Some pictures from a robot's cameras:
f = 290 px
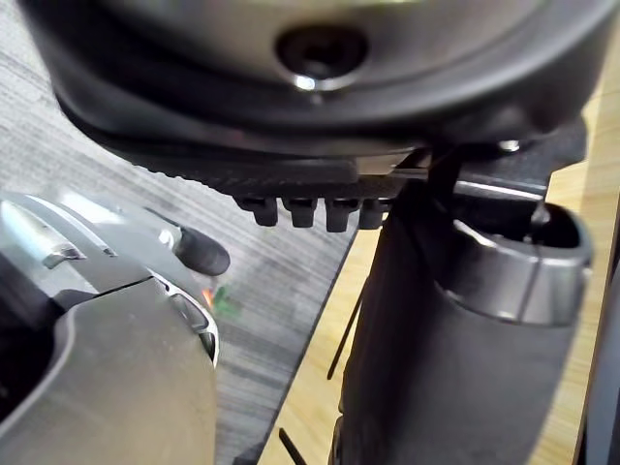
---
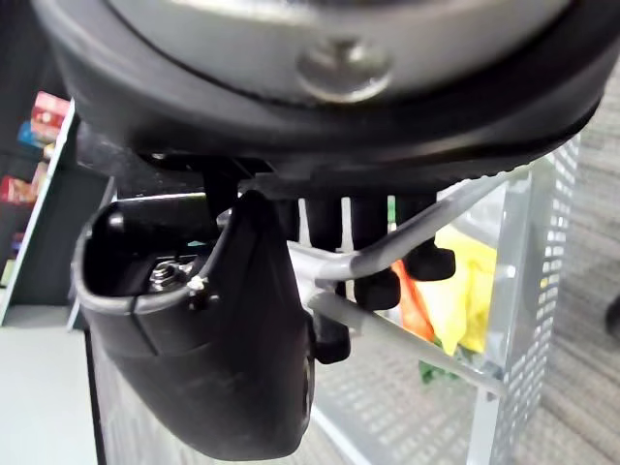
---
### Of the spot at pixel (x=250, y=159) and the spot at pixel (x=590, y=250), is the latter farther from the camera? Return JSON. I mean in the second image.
{"answer": true}

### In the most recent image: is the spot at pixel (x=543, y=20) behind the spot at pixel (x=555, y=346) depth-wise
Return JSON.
{"answer": false}

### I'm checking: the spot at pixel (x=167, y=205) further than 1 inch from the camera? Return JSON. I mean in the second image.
{"answer": true}

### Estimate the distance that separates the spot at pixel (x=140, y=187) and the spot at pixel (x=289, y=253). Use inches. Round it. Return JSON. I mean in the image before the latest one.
{"answer_in": 12}

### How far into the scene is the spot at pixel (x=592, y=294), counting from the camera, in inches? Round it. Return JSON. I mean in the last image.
{"answer_in": 18}

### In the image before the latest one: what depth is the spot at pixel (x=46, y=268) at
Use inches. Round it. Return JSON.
{"answer_in": 5}

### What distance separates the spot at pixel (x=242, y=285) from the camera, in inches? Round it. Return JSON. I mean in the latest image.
{"answer_in": 2}

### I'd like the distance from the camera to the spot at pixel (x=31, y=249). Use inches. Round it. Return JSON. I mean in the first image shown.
{"answer_in": 6}

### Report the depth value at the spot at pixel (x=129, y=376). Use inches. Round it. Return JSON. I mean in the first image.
{"answer_in": 5}

